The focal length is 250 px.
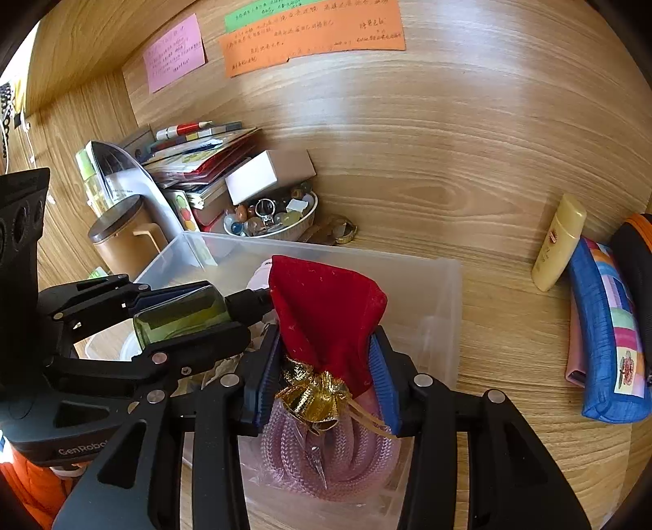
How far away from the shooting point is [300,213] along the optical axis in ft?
0.82

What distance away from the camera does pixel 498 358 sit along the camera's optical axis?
162mm

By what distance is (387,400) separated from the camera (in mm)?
76

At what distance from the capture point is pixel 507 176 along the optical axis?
0.611 ft

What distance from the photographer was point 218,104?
260 mm

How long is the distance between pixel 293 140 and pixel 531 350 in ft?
1.08

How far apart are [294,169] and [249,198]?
0.184 ft

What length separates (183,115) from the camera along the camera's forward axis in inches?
11.33

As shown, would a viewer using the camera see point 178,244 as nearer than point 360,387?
No

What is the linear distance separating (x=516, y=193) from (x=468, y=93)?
0.11 metres

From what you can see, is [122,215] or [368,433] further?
[122,215]

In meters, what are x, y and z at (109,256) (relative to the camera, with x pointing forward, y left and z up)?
(0.225, 0.259, 0.018)

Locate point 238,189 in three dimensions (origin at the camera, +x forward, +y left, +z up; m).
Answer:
(0.250, 0.089, 0.087)

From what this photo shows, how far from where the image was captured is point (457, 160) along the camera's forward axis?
0.669ft

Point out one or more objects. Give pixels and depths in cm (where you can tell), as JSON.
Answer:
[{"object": "yellow lotion bottle", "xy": [556, 245]}, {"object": "brown lidded canister", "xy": [122, 237], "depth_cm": 22.2}, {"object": "blue pencil case", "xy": [603, 326]}, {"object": "clear plastic bin", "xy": [432, 302]}, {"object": "red velvet pouch", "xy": [326, 310], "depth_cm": 11.8}]

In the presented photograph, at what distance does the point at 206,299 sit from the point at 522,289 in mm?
283

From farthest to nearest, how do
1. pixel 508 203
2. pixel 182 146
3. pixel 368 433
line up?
pixel 182 146
pixel 508 203
pixel 368 433

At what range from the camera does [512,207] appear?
0.665ft
